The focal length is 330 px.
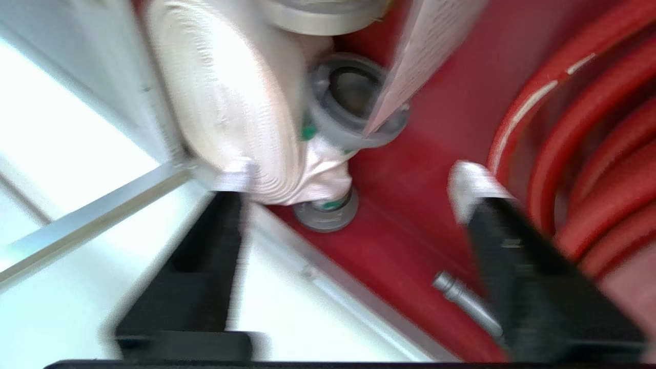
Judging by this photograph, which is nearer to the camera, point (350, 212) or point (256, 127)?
point (256, 127)

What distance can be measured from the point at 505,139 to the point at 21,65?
82.2 centimetres

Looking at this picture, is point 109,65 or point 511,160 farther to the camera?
point 109,65

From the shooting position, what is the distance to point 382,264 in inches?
20.06

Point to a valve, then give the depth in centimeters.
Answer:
(353, 107), 32.8 centimeters

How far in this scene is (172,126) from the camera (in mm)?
442

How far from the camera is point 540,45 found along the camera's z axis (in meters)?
0.257

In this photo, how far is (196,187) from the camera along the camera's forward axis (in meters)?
0.484

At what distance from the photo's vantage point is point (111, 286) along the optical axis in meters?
0.425

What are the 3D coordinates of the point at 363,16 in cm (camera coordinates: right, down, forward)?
(2.4, -12.4, 24.2)

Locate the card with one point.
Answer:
[425,56]

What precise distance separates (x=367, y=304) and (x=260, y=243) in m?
0.167

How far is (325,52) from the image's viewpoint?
1.128 feet

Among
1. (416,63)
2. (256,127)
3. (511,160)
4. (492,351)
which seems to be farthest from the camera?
(492,351)

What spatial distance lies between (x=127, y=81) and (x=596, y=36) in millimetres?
431

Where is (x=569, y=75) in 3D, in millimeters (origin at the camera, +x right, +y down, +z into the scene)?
(151, -70, 209)

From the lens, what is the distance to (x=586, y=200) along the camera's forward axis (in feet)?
0.680

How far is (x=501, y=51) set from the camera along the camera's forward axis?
278mm

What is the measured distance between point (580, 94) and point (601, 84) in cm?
1.4
